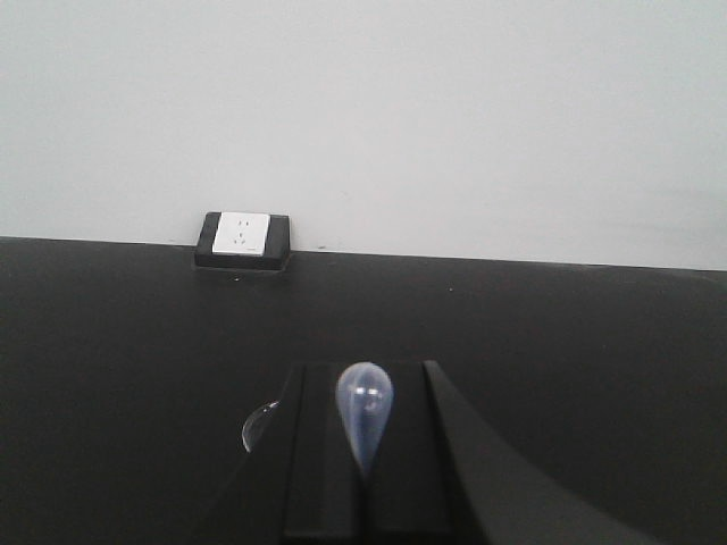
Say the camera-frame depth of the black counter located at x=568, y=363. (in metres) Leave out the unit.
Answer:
0.697
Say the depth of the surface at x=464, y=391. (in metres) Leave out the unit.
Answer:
0.642
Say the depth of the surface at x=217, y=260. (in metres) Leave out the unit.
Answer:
0.931
